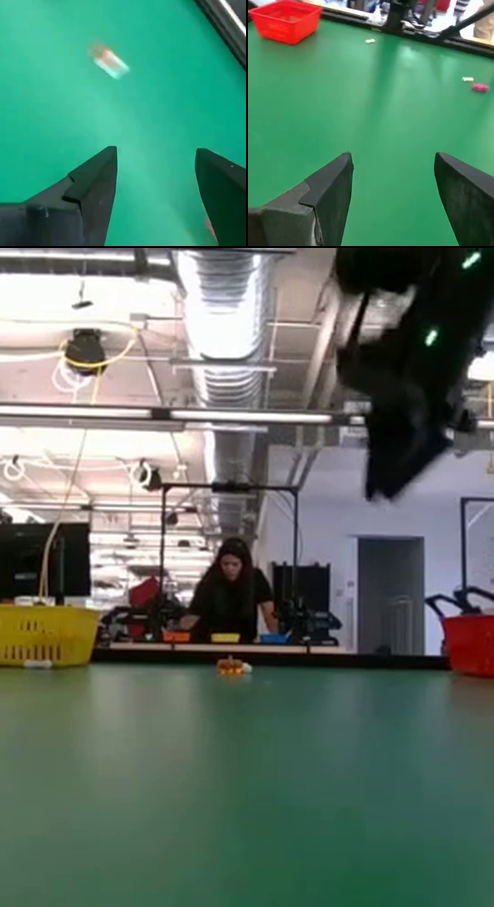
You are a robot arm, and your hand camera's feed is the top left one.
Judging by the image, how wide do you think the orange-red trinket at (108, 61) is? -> 2 centimeters
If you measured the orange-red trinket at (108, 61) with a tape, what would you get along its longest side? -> 5 centimeters
